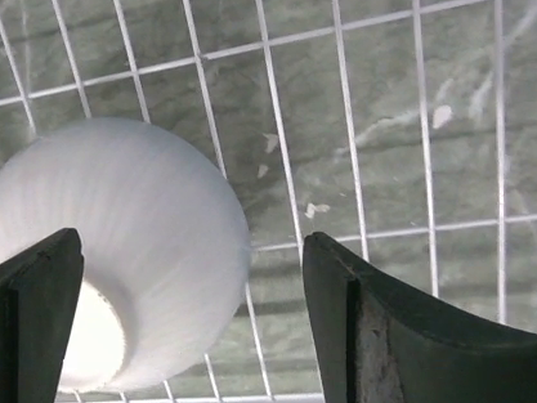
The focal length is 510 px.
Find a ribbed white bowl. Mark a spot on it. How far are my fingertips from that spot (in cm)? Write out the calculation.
Where the fingertips would meet: pixel (199, 237), depth ≈ 14.9 cm
Ribbed white bowl: pixel (156, 215), depth ≈ 17.4 cm
Ahead = object depth − fingertip depth = 17.4 − 14.9 = 2.5 cm
Right of the fingertips ≈ -1.5 cm
Down from the fingertips ≈ -0.5 cm
Straight-line distance = √(ahead² + right² + down²) = √(2.5² + (-1.5)² + (-0.5)²) = 3.0 cm
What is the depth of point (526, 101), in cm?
21.8
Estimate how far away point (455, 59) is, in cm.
21.8
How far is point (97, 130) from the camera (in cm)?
19.1
